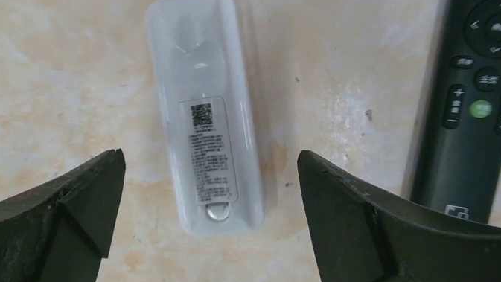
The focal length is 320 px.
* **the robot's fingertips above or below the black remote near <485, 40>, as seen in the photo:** below
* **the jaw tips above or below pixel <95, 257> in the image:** above
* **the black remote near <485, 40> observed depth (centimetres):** 15
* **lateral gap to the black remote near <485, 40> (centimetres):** right by 13
